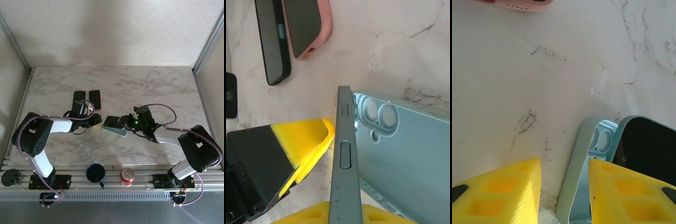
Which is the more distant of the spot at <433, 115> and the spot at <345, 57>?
My answer is the spot at <345, 57>.

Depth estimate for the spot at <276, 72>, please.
Around 33.1 centimeters.

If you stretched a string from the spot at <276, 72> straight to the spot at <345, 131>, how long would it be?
Best guess: 24.3 centimeters.

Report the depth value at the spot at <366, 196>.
That's 20.3 centimeters.

